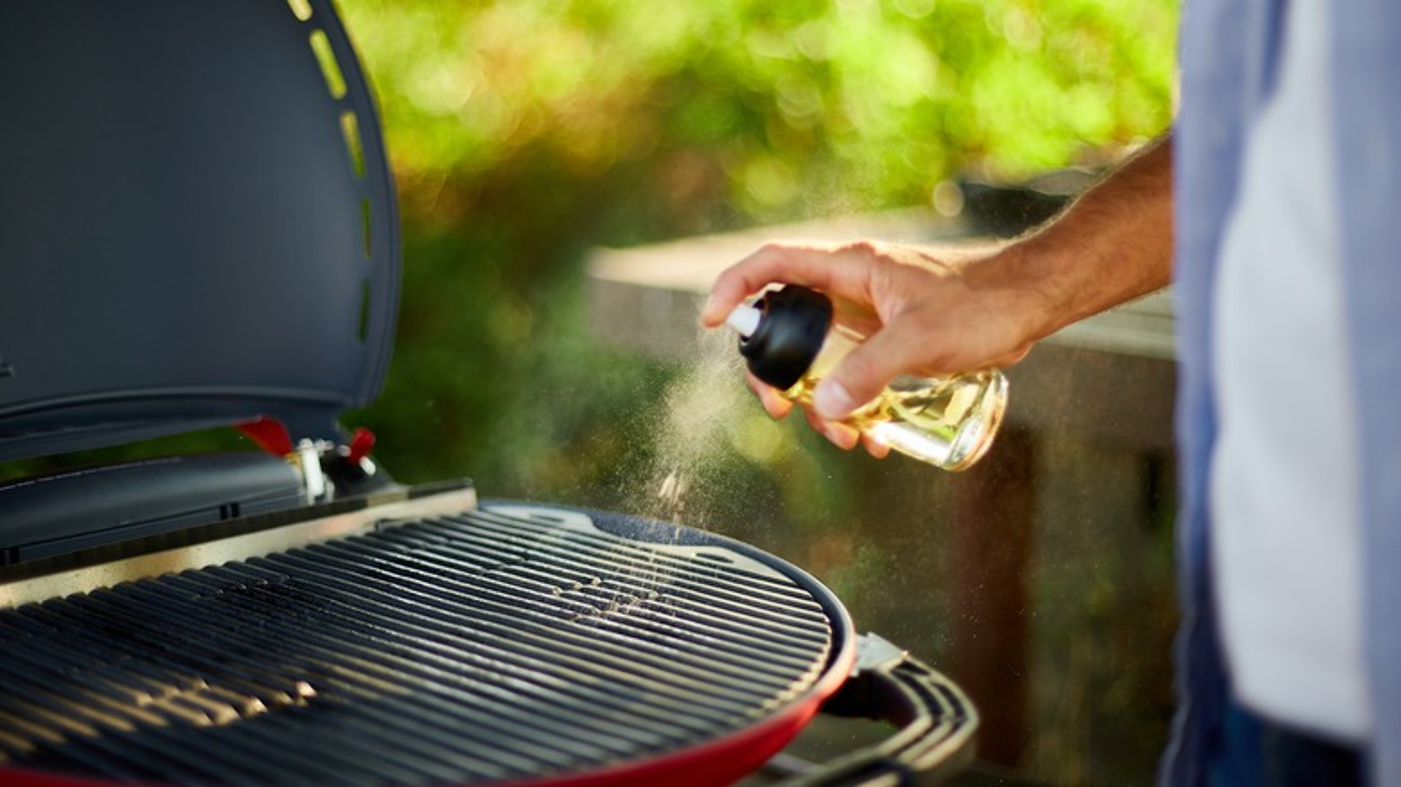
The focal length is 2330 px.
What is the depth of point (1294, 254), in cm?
85.9
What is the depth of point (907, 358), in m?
1.070
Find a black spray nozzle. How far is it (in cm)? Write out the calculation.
Position in the image: (787, 335)
Edges: (762, 380), (810, 290)
Apparent size = √((810 − 762)² + (380 − 290)²) = 102 px
Real size ≈ 4.8 cm
Depth = focal length × real size ÷ apparent size = 2330 × 4.8 ÷ 102 = 109.6 cm
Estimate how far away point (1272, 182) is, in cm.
86.2
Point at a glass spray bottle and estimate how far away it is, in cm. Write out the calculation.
Position in the image: (893, 414)
Edges: (731, 313), (990, 439)
Apparent size = √((990 − 731)² + (439 − 313)²) = 288 px
Real size ≈ 14.6 cm
Depth = focal length × real size ÷ apparent size = 2330 × 14.6 ÷ 288 = 118.1 cm
